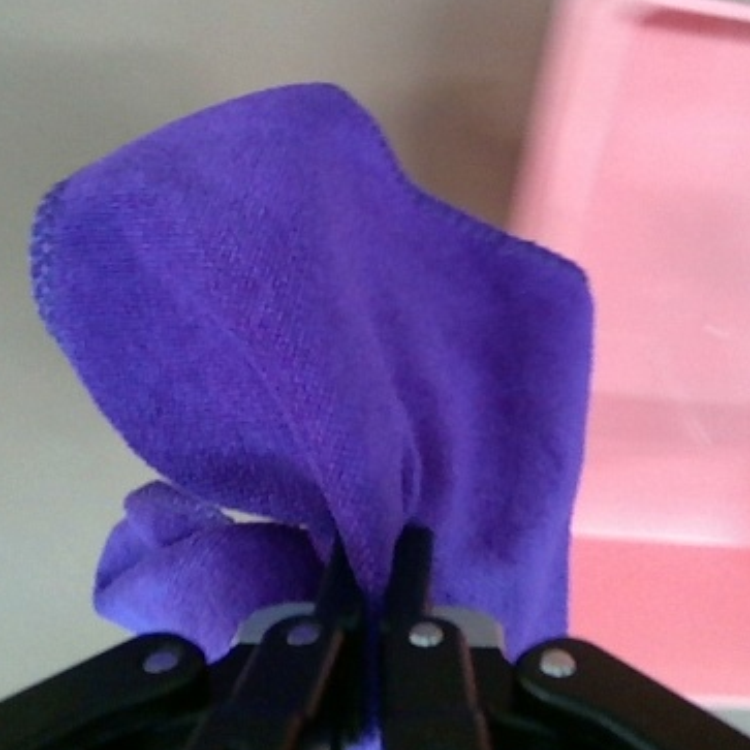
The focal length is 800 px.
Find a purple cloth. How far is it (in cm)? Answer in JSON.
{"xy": [333, 354], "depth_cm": 16.5}
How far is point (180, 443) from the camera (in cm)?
17.1
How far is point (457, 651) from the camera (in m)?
0.11
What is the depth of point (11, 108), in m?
0.33
